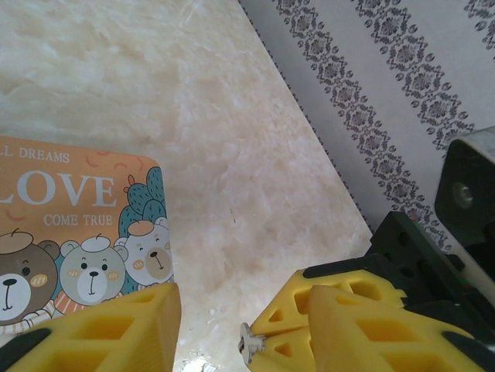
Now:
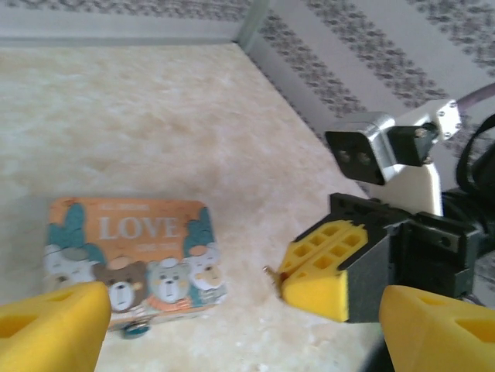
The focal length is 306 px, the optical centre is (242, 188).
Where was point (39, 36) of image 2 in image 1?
out of view
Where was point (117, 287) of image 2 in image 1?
[5, 283]
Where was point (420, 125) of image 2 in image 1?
moved
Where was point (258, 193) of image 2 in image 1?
[223, 153]
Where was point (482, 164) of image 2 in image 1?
moved
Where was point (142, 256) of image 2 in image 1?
[53, 233]
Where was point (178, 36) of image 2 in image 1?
out of view
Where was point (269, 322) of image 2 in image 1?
[221, 313]
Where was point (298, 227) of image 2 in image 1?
[265, 201]
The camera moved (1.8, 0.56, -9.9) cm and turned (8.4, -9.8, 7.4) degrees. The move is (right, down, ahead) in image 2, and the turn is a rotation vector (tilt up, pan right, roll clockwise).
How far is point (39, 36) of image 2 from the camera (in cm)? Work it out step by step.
Match in image 1: out of view, so can't triangulate
Depth by eye ≈ 52.5 cm
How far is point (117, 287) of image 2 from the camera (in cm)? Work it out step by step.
Match in image 1: (5, 283)
Lens distortion: small
Corrected for the turn = (5, 283) rotated by (-8.4, 9.8, -7.4) degrees = (84, 347)
Disparity in y = 347 − 287 = 60 px
Pixels from centre = 347 − 188 = 159 px
Depth = (focal length × move down − pixels from centre × move ahead) ÷ disparity = (306 × 0.56 − 159 × (-9.9)) ÷ 60 = (171.36 − (-1574.1)) ÷ 60 = 1745.46 ÷ 60 = 29.1 cm
